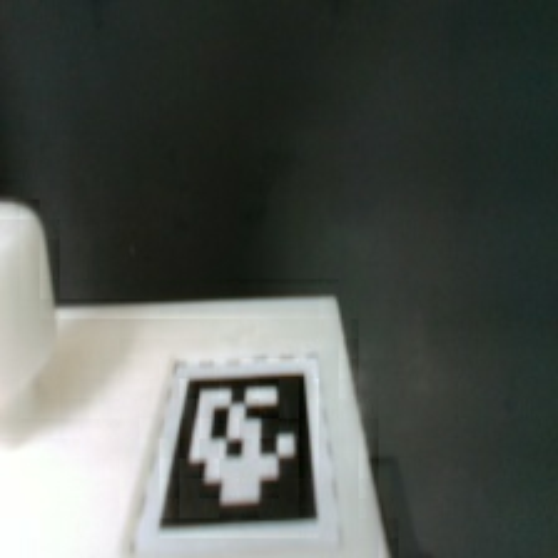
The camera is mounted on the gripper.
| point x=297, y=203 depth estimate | 12.6 centimetres |
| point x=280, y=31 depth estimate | 11.4 centimetres |
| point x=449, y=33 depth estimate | 11.5 centimetres |
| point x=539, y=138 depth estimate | 12.3 centimetres |
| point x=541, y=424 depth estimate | 14.8 centimetres |
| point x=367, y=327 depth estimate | 13.7 centimetres |
